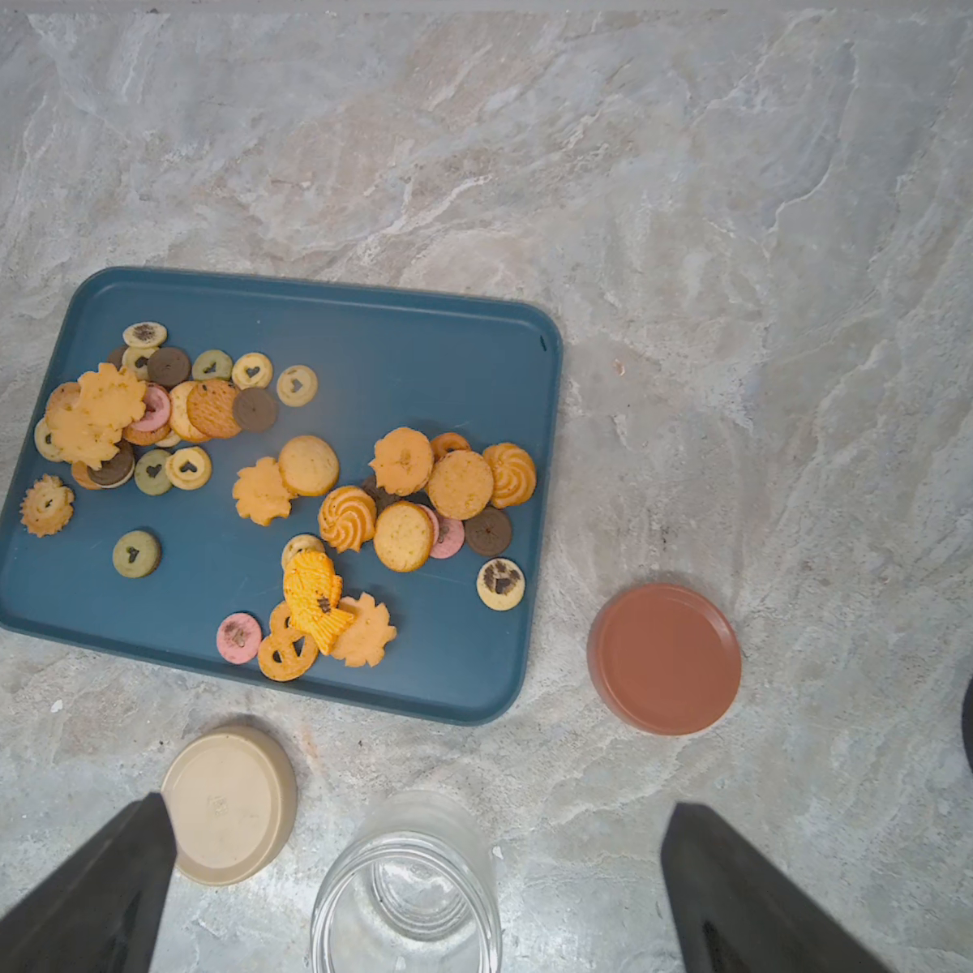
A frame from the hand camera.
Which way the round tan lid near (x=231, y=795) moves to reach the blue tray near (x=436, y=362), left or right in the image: right.
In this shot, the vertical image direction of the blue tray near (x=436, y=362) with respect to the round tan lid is up.
